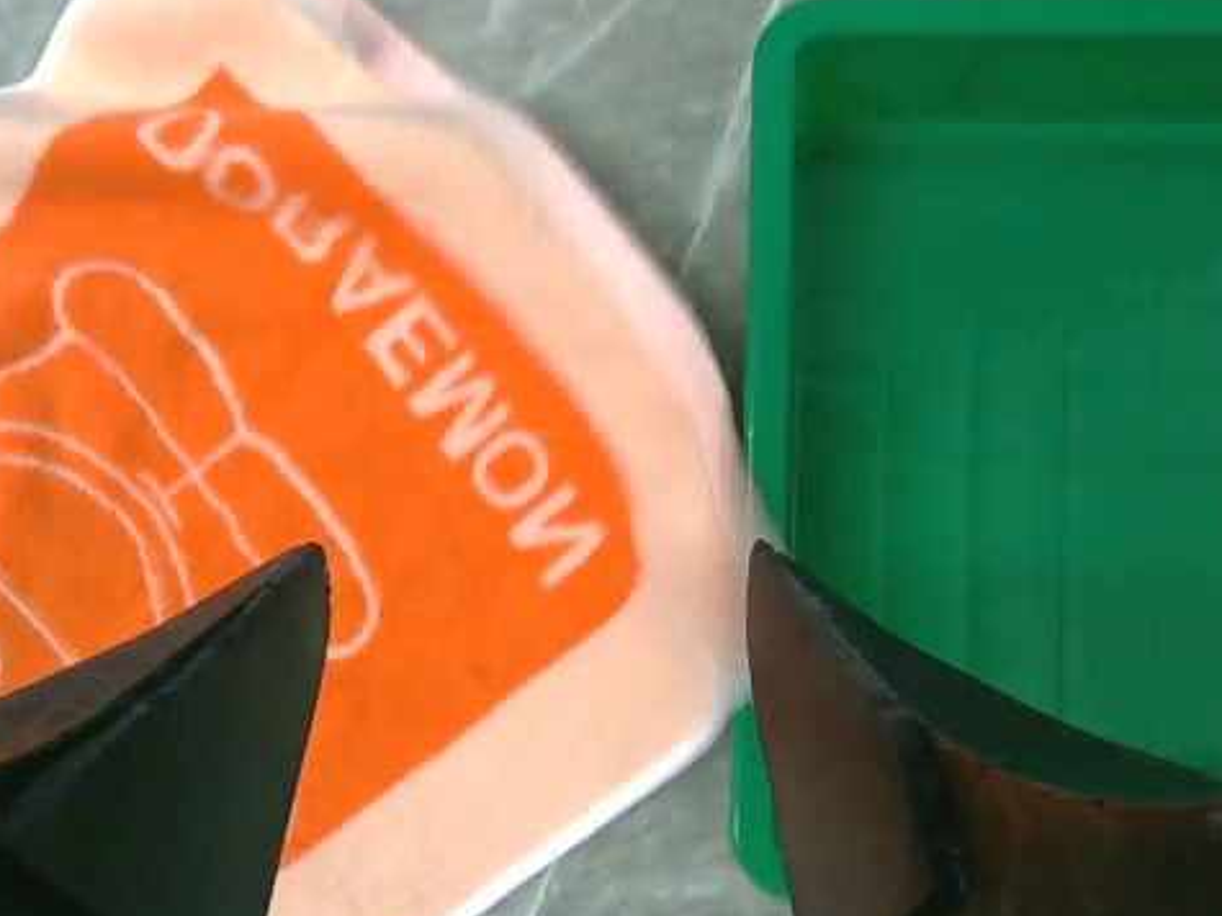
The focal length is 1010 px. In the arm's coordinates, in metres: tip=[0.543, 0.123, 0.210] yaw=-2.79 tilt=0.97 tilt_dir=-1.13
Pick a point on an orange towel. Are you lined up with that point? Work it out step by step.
Orange towel: at (163, 312)
Where the gripper would land if lowered vertically: (632, 555)
Offset right in the picture ≈ -0.166 m
Offset up in the picture ≈ 0.085 m
Picture right, in the arm's axes = (cos(yaw), sin(yaw)) = (cos(-2.79), sin(-2.79)) = (-0.939, -0.344)
Picture up, in the arm's axes = (-sin(yaw), cos(yaw)) = (0.344, -0.939)
Move = offset right × picture right + offset up × picture up = -0.166 × (-0.939, -0.344) + 0.085 × (0.344, -0.939) = (0.185, -0.023) m
Target = tip + move = (0.543, 0.123) + (0.185, -0.023) = (0.728, 0.100) m
Length of the move = √(0.185² + (-0.023)²) = 0.186 m
Lined up (within 0.02 m)? 0.186 ≥ 0.02, so no
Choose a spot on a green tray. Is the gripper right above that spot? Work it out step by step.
Green tray: at (1058, 258)
Where the gripper would land if lowered vertically: (632, 555)
Offset right in the picture ≈ 0.138 m
Offset up in the picture ≈ 0.095 m
Picture right, in the arm's axes = (cos(yaw), sin(yaw)) = (cos(-2.79), sin(-2.79)) = (-0.939, -0.344)
Picture up, in the arm's axes = (-sin(yaw), cos(yaw)) = (0.344, -0.939)
Move = offset right × picture right + offset up × picture up = 0.138 × (-0.939, -0.344) + 0.095 × (0.344, -0.939) = (-0.097, -0.137) m
Target = tip + move = (0.543, 0.123) + (-0.097, -0.137) = (0.446, -0.014) m
Length of the move = √((-0.097)² + (-0.137)²) = 0.168 m
Lined up (within 0.02 m)? 0.168 ≥ 0.02, so no
